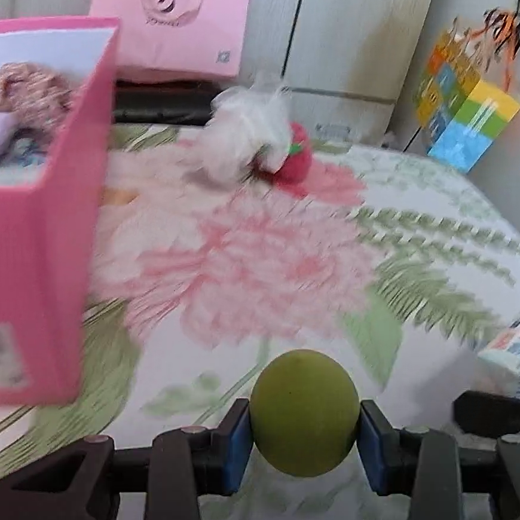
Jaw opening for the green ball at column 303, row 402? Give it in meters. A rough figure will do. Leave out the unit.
0.03
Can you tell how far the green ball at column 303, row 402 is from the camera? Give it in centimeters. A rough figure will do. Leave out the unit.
13
